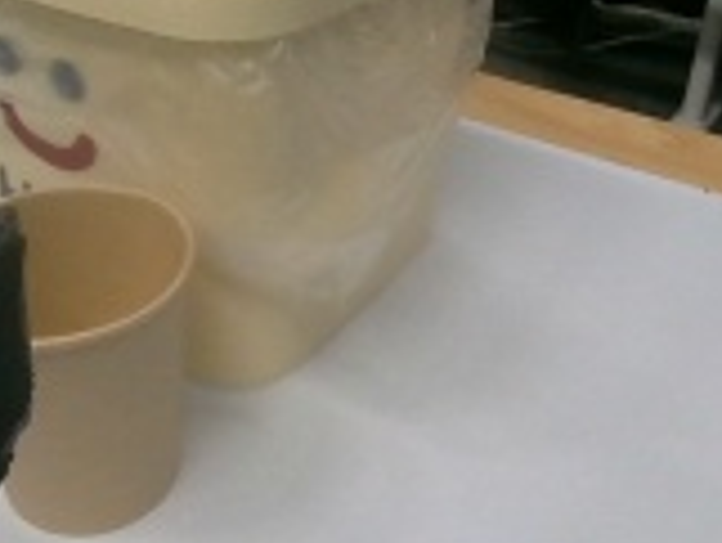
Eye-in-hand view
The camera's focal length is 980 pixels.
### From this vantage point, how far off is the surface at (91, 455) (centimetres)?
approx. 26.4 cm

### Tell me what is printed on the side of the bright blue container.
The container is cream rather than blue, and it has a smiling face on its side.

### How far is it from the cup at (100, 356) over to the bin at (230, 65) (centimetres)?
approx. 8.3 cm

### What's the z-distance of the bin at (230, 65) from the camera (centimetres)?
approx. 25.5 cm

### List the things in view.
Tan cup, cream container with a face, white surface, wooden edge, dark gripper part

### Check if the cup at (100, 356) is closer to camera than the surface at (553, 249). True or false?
true

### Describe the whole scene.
A tan cup stands in front of a larger cream container with a smiling face, both on a white surface. A light wooden edge runs along the back, with a dark, cluttered area beyond it. Part of a dark object, likely the gripper, shows at the left edge.

